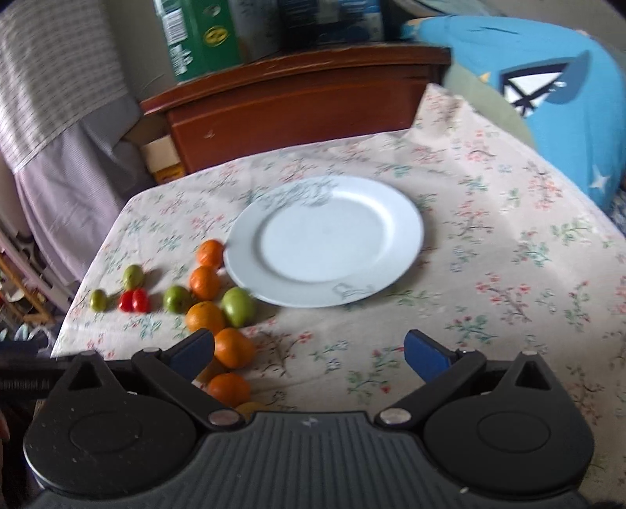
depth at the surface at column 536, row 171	21.4 centimeters
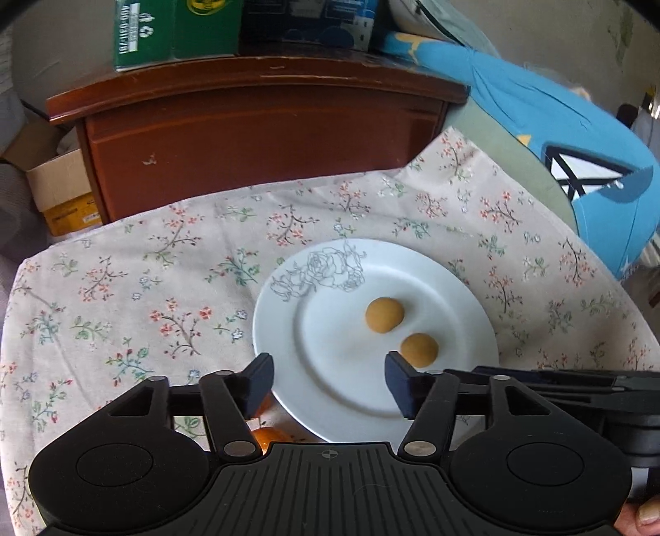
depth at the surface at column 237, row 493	4.6 centimeters
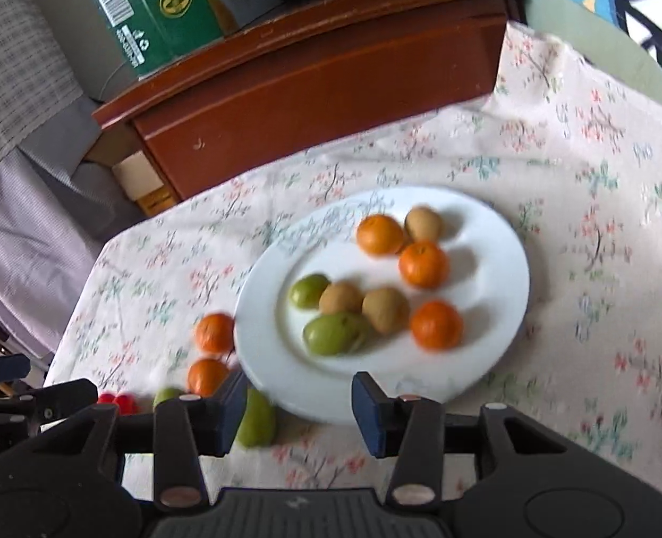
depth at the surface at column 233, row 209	42.1 centimeters
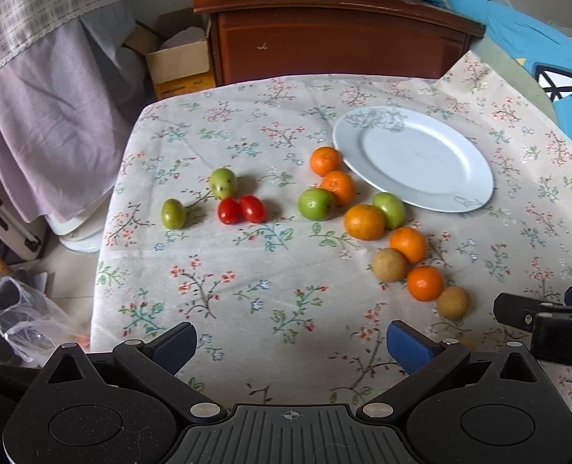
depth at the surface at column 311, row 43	39.4 centimeters
